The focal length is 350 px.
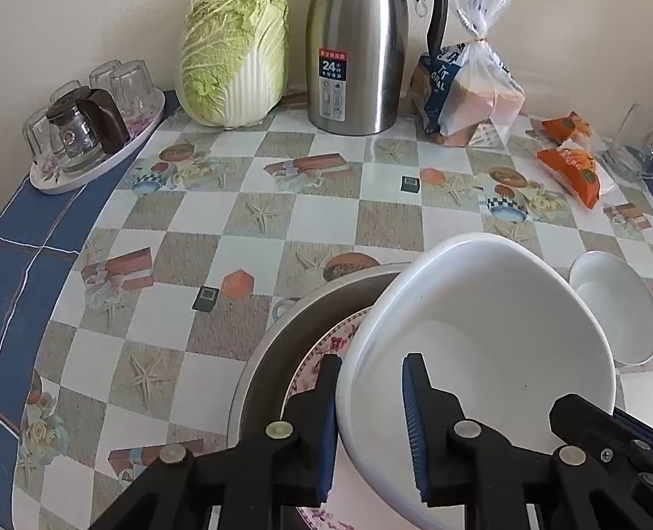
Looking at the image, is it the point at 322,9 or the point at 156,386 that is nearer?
the point at 156,386

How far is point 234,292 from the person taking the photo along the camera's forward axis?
11.82 inches

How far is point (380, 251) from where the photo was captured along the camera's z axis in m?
0.321

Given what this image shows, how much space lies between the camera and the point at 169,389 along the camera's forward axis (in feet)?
0.818

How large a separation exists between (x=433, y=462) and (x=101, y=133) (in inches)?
20.86

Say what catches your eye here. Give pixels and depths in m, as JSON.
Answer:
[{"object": "steel thermal carafe", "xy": [361, 38], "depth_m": 0.332}, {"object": "napa cabbage", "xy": [237, 49], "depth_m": 0.330}, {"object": "checked tablecloth", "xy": [202, 236], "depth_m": 0.338}, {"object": "bagged bread loaf", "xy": [467, 95], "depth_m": 0.337}]

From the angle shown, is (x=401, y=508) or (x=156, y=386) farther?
(x=156, y=386)

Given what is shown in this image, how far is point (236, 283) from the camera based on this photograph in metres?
0.306

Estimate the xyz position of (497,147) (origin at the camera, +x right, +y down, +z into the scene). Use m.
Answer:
(0.230, -0.166, 0.418)

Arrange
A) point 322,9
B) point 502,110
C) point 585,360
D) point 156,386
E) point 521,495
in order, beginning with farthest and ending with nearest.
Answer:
point 502,110
point 322,9
point 156,386
point 585,360
point 521,495

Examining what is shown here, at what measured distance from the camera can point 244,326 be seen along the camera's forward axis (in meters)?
0.281

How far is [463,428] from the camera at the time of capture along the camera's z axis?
7.2 cm

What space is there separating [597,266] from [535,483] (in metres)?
0.288

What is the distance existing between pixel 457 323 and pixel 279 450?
10.3cm

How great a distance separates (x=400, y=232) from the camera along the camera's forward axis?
13.15 inches

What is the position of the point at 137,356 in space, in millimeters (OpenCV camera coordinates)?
(-168, 77, 265)

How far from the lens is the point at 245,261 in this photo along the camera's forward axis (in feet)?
1.046
